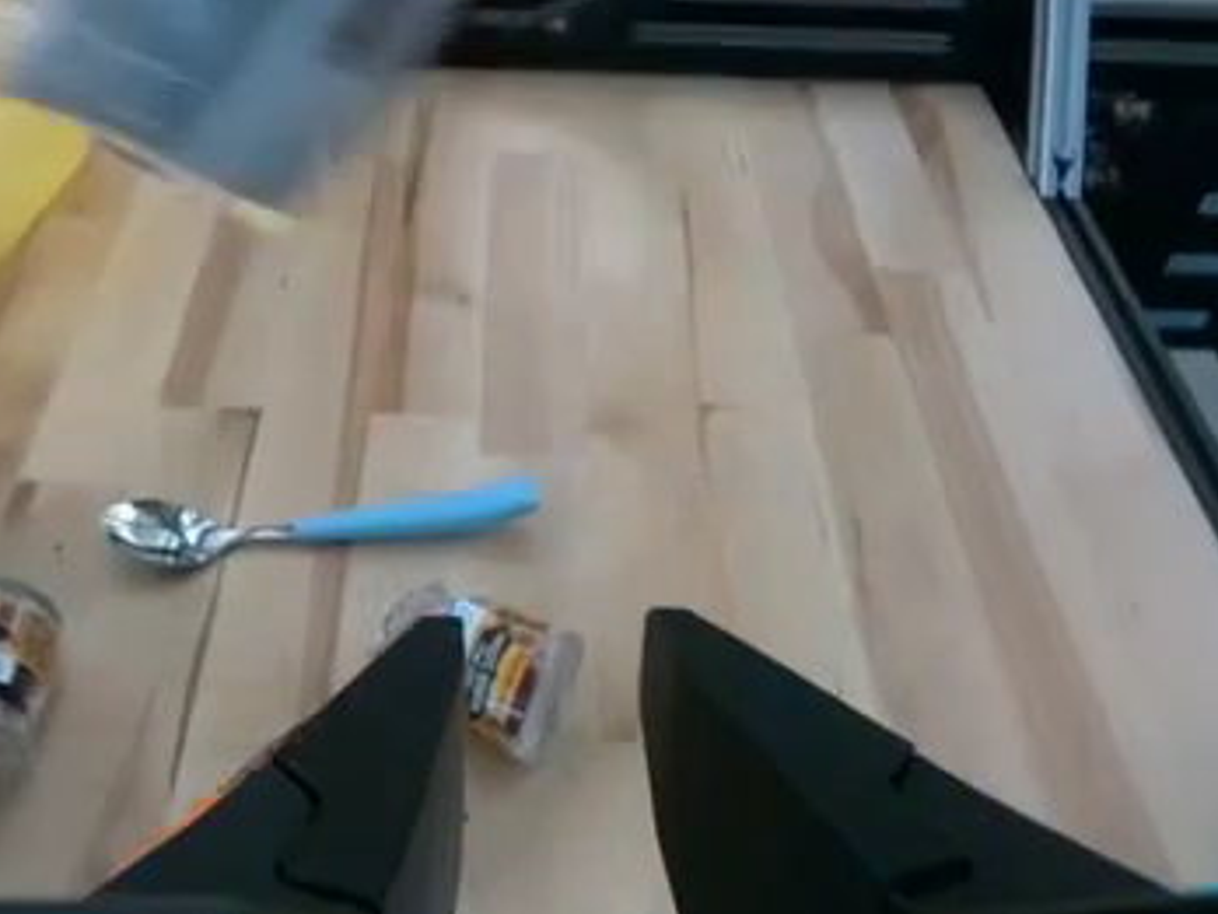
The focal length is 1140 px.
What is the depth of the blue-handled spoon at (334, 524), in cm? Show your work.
Real size ≈ 14.8 cm
Edges: (110, 537), (530, 513)
Size in the image = sqrt((530 - 110)^2 + (537 - 513)^2) = 421 px
Distance = focal length * real size / size in the image = 1140 * 14.8 / 421 = 40.1 cm
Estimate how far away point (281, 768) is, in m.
0.07
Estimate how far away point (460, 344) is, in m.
0.48
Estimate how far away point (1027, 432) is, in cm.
45.2
